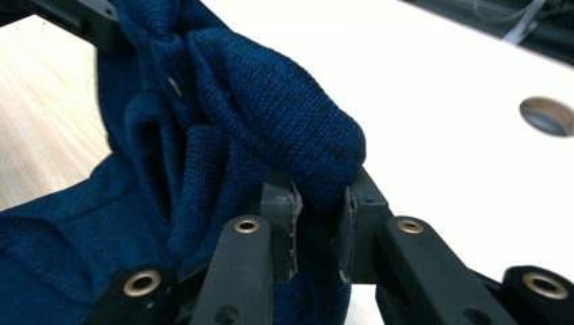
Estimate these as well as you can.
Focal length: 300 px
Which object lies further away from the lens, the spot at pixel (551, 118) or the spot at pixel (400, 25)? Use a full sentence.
Given the spot at pixel (551, 118) and the spot at pixel (400, 25), the farther one from the lens is the spot at pixel (400, 25).

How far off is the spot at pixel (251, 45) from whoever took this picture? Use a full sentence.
The distance from the camera to the spot at pixel (251, 45) is 8.8 cm.

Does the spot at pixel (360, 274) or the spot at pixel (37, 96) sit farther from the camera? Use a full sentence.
Seen from the camera, of the spot at pixel (360, 274) and the spot at pixel (37, 96) the further one is the spot at pixel (37, 96).

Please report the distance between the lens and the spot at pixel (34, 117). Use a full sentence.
From the viewpoint of this photo, the spot at pixel (34, 117) is 28.5 cm away.

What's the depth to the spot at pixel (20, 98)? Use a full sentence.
From the lens, the spot at pixel (20, 98) is about 30.0 cm away.

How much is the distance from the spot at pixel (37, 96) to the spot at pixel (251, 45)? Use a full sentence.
The Euclidean distance from the spot at pixel (37, 96) to the spot at pixel (251, 45) measures 32.7 cm.

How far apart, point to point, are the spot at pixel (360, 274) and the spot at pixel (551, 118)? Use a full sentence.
The estimated distance from the spot at pixel (551, 118) to the spot at pixel (360, 274) is 30.2 cm.

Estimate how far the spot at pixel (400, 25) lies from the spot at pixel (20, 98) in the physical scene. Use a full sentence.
In the real scene, the spot at pixel (20, 98) and the spot at pixel (400, 25) are separated by 42.5 cm, point to point.

